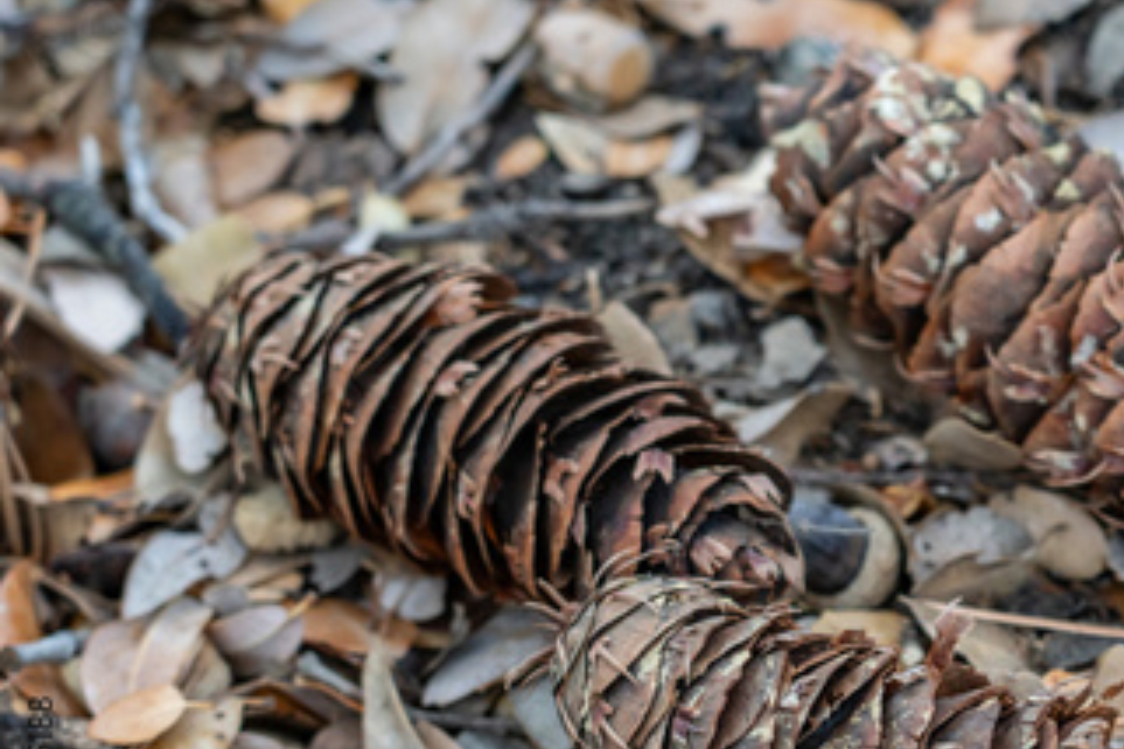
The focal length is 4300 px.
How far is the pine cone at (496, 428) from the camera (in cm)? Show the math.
Edges: (199, 317), (800, 590)
Real size ≈ 11.4 cm
Apparent size = √((800 - 199)² + (590 - 317)²) = 660 px
Distance = focal length × real size / apparent size = 4300 × 11.4 / 660 = 74.3 cm
